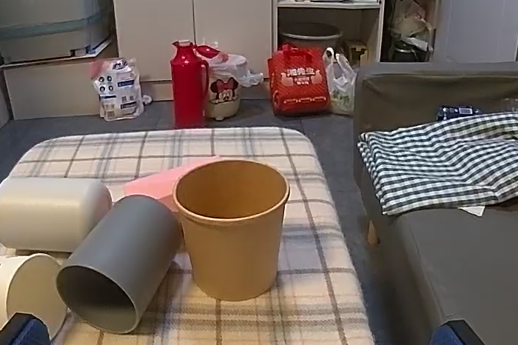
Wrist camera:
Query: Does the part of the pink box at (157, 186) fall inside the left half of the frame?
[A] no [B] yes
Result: [B]
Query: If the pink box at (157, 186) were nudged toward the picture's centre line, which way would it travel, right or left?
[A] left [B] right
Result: [B]
